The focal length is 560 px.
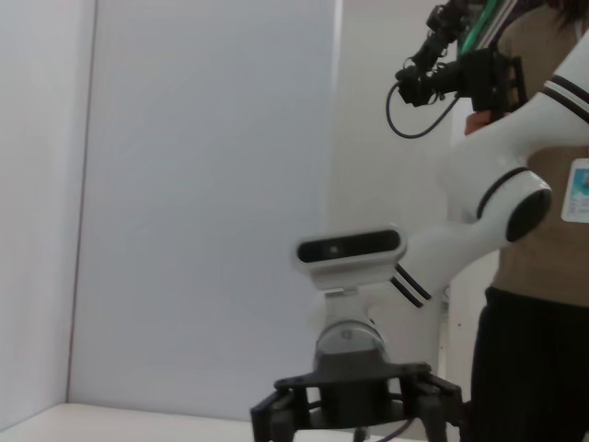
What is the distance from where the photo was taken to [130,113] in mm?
906

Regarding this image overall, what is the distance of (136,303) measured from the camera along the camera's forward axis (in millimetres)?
906

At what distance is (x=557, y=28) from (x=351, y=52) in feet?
3.469

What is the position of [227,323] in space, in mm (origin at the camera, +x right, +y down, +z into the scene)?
(-96, 159, 887)

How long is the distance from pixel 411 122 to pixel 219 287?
1.191 m

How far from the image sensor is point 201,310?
89.3 cm

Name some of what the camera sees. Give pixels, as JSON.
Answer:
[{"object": "person", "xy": [542, 229]}]

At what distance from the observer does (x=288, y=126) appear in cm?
87.8

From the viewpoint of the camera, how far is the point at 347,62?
1927 mm

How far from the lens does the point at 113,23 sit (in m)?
0.909

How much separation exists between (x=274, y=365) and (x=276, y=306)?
0.091m

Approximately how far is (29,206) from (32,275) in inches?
3.89

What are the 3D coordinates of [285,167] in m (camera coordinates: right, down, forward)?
(-0.004, -0.089, 0.879)

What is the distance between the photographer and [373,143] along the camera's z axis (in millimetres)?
1914

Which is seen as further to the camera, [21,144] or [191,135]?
[191,135]

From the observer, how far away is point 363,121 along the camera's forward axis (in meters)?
1.919

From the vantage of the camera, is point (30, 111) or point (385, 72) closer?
point (30, 111)

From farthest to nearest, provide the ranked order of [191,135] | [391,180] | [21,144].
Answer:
1. [391,180]
2. [191,135]
3. [21,144]
